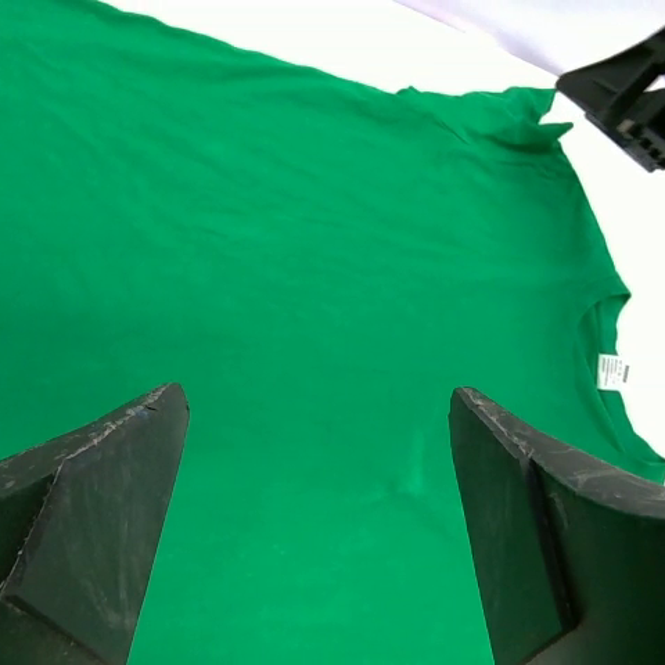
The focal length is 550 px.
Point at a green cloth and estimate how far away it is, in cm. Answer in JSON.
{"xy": [146, 204], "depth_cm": 34.3}
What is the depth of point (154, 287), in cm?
33.1
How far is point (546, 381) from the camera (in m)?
0.449
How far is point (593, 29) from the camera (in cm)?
54.2
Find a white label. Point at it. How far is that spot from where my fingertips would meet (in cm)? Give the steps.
Where the fingertips would meet: at (314, 399), depth ≈ 14.9 cm
White label: at (611, 366), depth ≈ 48.1 cm
Forward = object depth − fingertip depth = 48.1 − 14.9 = 33.2 cm
Right of the fingertips ≈ 25.2 cm
Down from the fingertips ≈ 0.9 cm
Straight-line distance = √(forward² + right² + down²) = √(33.2² + 25.2² + 0.9²) = 41.7 cm
